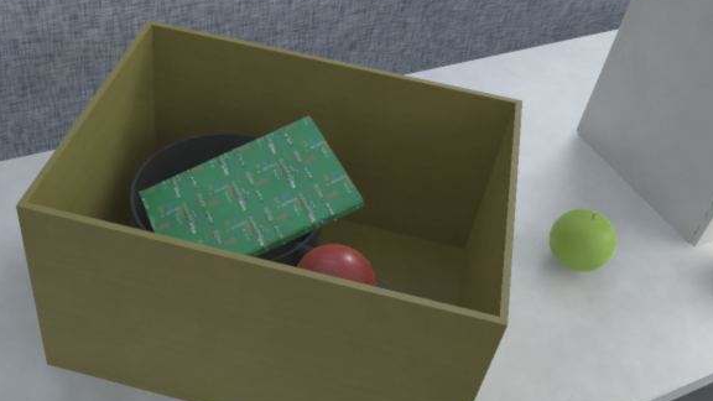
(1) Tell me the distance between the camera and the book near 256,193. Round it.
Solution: About 79 centimetres
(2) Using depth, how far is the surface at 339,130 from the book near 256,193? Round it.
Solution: About 16 centimetres
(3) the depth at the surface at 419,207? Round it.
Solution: About 97 centimetres
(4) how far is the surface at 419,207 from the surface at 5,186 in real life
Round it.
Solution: About 49 centimetres
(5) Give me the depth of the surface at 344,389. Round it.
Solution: About 73 centimetres
